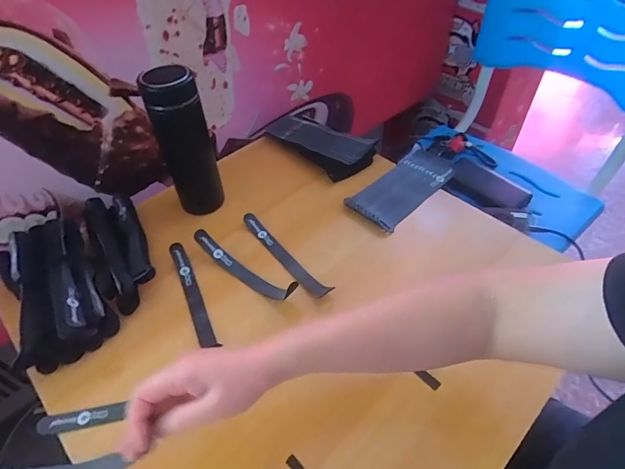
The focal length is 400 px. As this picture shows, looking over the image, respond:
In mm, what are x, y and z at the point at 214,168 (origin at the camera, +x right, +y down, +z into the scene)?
(-155, -104, 624)

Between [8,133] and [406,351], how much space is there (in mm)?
588

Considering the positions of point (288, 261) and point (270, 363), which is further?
point (288, 261)

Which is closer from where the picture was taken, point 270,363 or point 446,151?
point 270,363

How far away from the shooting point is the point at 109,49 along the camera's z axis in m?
0.625

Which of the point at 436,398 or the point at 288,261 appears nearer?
the point at 436,398

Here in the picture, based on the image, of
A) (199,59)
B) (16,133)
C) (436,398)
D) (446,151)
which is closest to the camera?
(436,398)

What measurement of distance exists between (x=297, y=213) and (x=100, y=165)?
0.334 m

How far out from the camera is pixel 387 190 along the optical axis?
2.156ft

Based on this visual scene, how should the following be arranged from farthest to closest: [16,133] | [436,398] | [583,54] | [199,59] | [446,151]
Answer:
1. [583,54]
2. [446,151]
3. [199,59]
4. [16,133]
5. [436,398]

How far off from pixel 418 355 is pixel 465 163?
25.85 inches

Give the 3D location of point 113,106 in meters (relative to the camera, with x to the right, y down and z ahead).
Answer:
(-0.310, -0.200, 0.615)

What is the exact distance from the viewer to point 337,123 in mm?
1089

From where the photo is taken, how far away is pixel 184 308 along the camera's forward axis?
1.692 ft

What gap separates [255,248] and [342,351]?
26.8cm

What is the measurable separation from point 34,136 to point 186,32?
0.287 metres

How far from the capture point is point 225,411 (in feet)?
1.022

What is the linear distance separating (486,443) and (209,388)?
0.994 feet

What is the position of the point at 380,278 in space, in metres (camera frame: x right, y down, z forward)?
(0.092, 0.060, 0.538)

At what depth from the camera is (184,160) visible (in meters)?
0.603

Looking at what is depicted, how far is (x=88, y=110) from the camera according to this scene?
1.957ft

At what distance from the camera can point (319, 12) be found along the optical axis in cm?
88.8

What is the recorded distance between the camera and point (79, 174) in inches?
24.80
